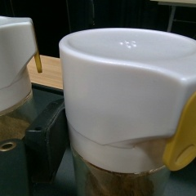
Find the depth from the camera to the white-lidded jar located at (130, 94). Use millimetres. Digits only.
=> 48
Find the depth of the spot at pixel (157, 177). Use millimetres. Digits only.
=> 70
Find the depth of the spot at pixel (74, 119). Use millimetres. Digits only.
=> 65
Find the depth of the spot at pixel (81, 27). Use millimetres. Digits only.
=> 1337
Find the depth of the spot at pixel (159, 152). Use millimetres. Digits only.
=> 60
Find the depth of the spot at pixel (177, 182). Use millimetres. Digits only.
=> 156
